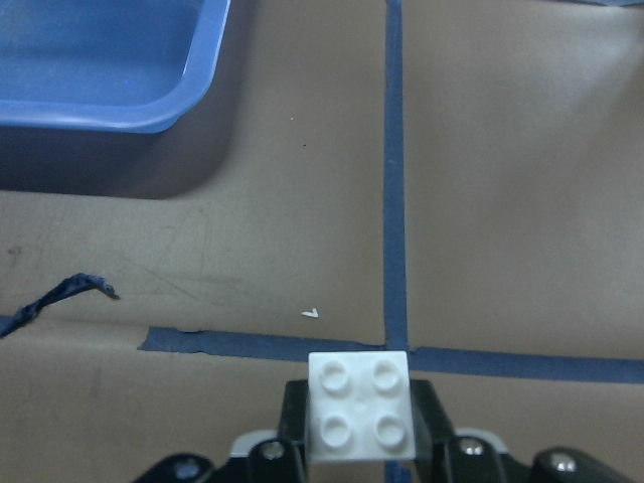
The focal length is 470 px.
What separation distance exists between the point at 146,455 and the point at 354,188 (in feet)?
0.47

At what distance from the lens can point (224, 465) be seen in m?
0.12

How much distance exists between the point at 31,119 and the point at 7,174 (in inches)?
1.68

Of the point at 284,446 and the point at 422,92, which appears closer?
the point at 284,446

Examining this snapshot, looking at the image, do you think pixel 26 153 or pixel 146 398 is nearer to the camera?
pixel 146 398

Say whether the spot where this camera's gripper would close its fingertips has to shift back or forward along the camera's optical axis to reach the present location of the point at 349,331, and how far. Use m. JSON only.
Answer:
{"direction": "forward", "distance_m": 0.037}

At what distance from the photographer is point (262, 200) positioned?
0.740ft

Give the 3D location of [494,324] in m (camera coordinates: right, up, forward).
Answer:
(0.073, -0.036, 0.201)

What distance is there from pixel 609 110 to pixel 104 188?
10.69 inches

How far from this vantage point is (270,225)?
21.9 centimetres

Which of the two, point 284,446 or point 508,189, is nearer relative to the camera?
point 284,446

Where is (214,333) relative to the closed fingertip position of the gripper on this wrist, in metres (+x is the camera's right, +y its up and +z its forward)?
(-0.057, 0.019, 0.035)

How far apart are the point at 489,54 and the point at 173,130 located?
187mm

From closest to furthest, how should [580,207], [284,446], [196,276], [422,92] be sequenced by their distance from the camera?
[284,446] < [196,276] < [580,207] < [422,92]

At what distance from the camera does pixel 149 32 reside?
276 millimetres

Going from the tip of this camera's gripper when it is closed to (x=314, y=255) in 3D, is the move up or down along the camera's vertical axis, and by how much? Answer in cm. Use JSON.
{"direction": "up", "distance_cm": 5.1}

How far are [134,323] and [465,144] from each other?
182mm

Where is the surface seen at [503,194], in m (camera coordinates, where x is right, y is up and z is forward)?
(0.089, 0.023, 0.232)

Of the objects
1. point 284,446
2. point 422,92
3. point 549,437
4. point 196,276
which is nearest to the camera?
point 284,446

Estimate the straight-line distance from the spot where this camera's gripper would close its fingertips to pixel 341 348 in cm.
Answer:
3.7

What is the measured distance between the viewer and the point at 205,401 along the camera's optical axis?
18.2 cm

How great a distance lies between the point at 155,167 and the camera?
232 millimetres

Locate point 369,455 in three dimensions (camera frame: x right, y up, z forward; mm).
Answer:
(13, -62, 136)

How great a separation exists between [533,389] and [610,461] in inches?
1.43

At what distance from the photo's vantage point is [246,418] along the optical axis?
0.18m

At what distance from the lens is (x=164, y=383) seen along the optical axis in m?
0.18

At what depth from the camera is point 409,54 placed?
27.5 centimetres
